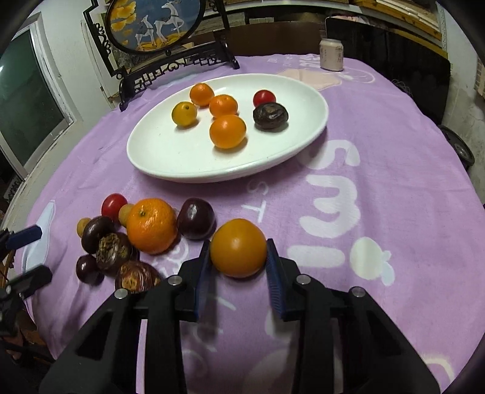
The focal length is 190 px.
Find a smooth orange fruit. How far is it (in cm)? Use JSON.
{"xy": [238, 248], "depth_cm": 10.1}
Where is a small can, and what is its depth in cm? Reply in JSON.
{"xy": [331, 54], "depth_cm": 32.0}
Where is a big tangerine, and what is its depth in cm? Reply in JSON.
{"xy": [151, 226], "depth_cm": 12.3}
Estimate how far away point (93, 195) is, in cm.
20.4
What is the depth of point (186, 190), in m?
0.176
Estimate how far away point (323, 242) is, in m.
0.121
